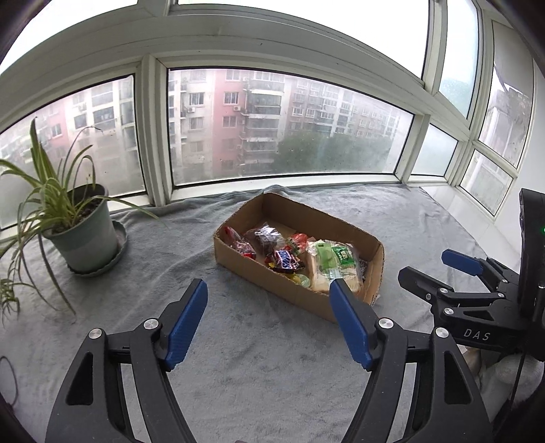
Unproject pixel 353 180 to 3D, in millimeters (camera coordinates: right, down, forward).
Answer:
(279, -154, 640)

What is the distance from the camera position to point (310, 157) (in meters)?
0.564

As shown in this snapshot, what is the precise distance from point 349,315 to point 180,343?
77 mm

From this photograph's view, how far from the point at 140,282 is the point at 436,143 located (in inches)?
50.33

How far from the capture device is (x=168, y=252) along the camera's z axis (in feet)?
1.128

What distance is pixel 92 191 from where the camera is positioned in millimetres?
287

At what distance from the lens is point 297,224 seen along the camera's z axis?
1.374 feet

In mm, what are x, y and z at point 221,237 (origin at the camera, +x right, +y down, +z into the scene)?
(-73, 16, 325)

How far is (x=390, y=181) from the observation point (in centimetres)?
71.0

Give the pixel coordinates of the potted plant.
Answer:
(85, 239)

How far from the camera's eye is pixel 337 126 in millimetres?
526

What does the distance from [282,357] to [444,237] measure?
607 mm

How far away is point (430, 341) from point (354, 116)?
62.0 cm

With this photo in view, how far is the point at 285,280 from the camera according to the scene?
0.265 metres

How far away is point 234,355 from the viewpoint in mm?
229

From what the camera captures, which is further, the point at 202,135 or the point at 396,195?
the point at 396,195

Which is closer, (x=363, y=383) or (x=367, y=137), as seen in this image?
(x=363, y=383)

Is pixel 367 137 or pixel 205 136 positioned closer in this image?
pixel 205 136
